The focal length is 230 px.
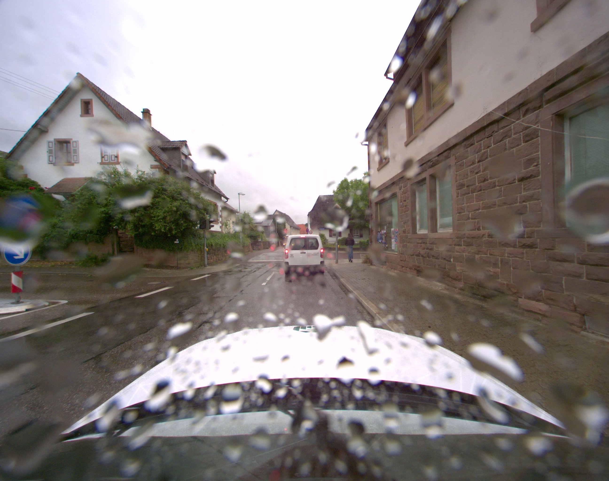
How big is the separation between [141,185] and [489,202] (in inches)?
546

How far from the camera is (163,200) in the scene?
11570mm

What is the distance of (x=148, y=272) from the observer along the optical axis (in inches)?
449

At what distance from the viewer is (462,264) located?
5.16m

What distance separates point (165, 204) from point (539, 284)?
44.7 feet

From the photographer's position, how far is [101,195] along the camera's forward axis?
10.8 meters

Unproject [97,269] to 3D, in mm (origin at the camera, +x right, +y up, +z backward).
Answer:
(-10399, -1484, -11214)

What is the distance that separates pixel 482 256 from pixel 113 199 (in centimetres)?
1418

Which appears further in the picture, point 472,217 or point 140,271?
point 140,271

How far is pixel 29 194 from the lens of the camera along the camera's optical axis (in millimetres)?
12969

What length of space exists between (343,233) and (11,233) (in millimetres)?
34349

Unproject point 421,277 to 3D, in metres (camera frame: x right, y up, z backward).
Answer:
(3.53, -1.17, -7.12)

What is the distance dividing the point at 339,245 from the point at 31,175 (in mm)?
26346

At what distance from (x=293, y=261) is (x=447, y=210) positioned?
5.99 metres

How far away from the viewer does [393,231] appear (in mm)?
9525

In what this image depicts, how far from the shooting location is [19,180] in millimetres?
12991

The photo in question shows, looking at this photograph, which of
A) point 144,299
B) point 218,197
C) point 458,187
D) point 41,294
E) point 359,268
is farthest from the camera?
point 218,197

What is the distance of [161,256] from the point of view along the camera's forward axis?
1296 cm

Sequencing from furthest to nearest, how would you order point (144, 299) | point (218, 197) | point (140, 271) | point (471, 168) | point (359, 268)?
1. point (218, 197)
2. point (144, 299)
3. point (140, 271)
4. point (359, 268)
5. point (471, 168)

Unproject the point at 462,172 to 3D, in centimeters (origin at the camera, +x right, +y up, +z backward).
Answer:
(347, 149, -513)

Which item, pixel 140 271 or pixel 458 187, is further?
pixel 140 271

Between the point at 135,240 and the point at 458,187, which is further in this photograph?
the point at 135,240

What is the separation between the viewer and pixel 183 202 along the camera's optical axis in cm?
1163
